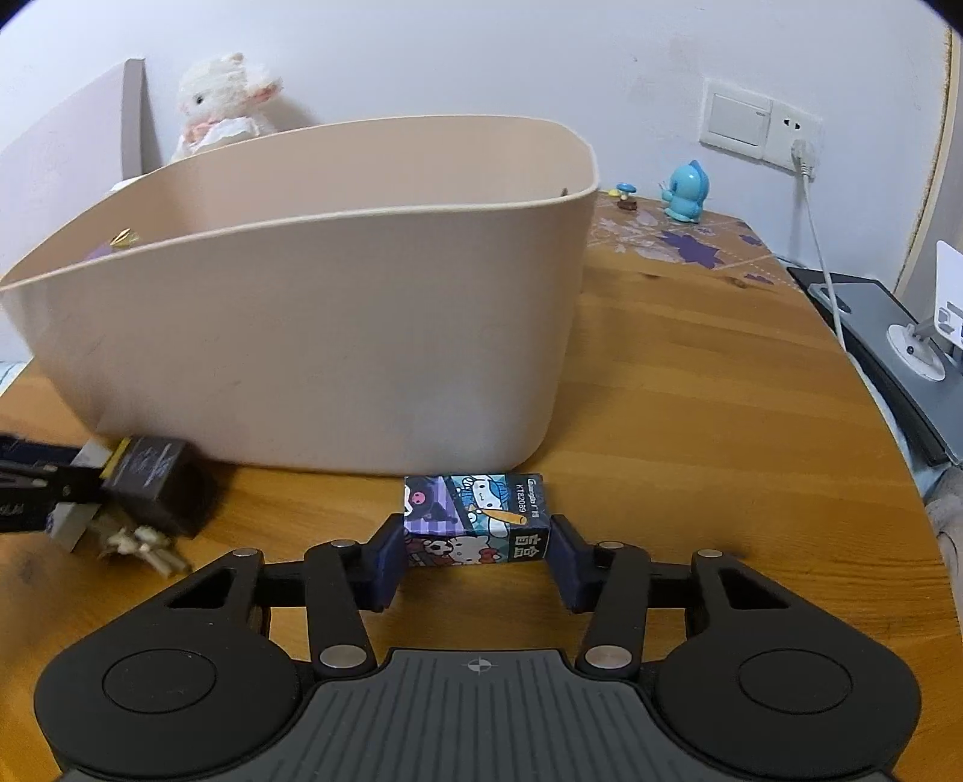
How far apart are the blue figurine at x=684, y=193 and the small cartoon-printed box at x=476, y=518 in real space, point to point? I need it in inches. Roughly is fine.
Approximately 17 inches.
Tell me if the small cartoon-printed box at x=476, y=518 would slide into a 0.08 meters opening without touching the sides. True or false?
True.
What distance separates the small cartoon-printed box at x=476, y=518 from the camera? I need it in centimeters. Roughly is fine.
The depth is 13 centimeters.
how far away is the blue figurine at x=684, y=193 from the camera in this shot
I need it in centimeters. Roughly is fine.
Depth: 40 centimeters.
